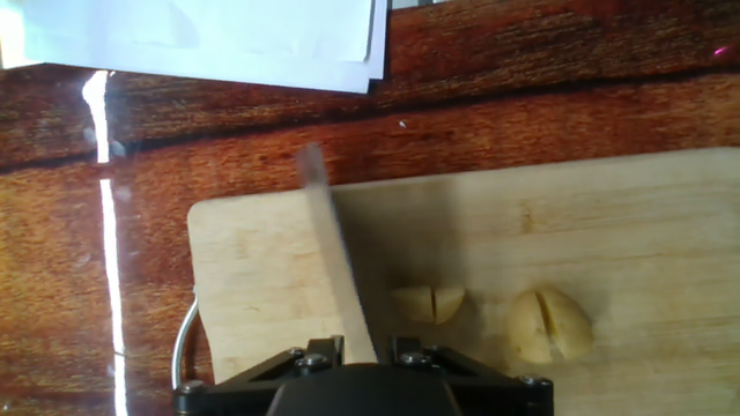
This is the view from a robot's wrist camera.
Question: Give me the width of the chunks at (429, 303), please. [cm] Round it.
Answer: 2 cm

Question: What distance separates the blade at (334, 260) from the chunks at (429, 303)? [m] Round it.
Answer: 0.06 m

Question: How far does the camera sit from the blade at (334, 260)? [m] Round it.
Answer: 0.32 m

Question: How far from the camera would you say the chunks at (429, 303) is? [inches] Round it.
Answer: 12 in

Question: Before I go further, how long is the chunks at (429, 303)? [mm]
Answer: 38 mm

